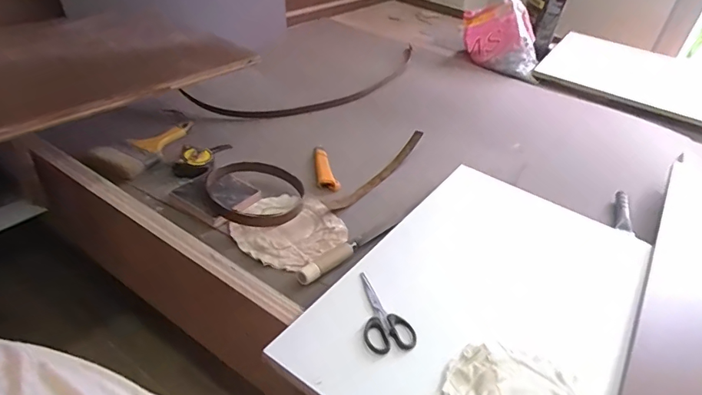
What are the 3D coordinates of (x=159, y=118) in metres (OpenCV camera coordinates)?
(-0.439, -0.180, 1.044)

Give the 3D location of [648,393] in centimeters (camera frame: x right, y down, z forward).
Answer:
(35.1, 23.0, 53.8)

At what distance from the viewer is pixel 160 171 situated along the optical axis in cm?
85.5

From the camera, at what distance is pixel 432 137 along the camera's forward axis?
1055mm

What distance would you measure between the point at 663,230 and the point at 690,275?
109 mm

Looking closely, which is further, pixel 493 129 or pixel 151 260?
pixel 493 129

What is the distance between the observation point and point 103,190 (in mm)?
758

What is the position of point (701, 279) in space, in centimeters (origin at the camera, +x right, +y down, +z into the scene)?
(56.8, 13.2, 73.9)

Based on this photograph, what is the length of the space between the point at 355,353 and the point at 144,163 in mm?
553

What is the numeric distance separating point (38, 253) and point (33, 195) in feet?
0.354

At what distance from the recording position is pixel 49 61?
799mm

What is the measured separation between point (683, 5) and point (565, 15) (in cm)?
47.5

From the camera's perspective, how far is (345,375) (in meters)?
0.518

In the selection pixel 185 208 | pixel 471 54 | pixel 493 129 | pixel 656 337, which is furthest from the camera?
pixel 471 54

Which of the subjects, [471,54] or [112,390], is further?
[471,54]

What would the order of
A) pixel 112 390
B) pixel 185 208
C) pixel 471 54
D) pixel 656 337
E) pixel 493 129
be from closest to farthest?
pixel 112 390
pixel 656 337
pixel 185 208
pixel 493 129
pixel 471 54

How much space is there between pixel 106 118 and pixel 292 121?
41.5cm

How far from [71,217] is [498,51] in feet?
4.591

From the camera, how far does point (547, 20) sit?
172.1 cm

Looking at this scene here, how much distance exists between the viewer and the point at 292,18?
186.0cm

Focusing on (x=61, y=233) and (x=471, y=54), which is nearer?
(x=61, y=233)

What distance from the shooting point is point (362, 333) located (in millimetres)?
564

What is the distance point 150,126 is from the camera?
1.065 m
